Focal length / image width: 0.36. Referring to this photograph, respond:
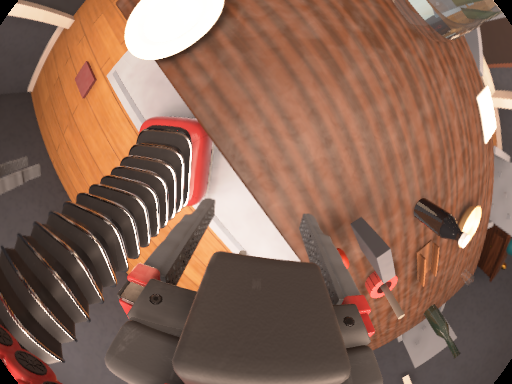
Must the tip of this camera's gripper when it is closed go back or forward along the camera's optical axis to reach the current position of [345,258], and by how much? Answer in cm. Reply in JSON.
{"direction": "forward", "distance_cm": 15.6}

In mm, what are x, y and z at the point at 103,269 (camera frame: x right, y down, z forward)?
(-408, 207, 342)

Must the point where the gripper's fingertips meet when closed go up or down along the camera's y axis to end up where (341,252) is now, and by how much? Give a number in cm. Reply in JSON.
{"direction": "down", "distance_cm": 10.3}

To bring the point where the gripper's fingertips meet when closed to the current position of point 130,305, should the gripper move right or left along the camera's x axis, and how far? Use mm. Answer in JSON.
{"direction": "left", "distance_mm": 51}

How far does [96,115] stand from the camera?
1046 mm

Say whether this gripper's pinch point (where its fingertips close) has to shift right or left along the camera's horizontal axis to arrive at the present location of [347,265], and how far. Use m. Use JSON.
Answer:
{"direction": "right", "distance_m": 0.185}

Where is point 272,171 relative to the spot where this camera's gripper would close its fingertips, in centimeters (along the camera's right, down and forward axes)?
(3.3, -6.4, 21.6)

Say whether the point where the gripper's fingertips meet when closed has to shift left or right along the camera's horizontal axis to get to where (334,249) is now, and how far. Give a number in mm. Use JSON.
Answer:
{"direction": "right", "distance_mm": 50}

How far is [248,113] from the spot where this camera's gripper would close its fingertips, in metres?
0.25

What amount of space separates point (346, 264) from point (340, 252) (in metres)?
0.03

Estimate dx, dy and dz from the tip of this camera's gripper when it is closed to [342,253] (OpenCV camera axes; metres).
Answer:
(0.174, 0.104, 0.164)

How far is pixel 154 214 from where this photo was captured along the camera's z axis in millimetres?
624

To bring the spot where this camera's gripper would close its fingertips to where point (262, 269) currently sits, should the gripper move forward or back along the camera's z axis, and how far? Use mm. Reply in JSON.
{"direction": "back", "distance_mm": 124}

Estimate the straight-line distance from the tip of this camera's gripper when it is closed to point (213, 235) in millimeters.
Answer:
1279

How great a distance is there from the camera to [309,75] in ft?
1.02

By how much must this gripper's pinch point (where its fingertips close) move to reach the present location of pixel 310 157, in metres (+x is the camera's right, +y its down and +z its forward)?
(0.112, -0.093, 0.203)

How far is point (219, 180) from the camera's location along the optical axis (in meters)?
1.19

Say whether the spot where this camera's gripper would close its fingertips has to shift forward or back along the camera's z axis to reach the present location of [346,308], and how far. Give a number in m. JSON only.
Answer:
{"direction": "back", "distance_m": 0.113}
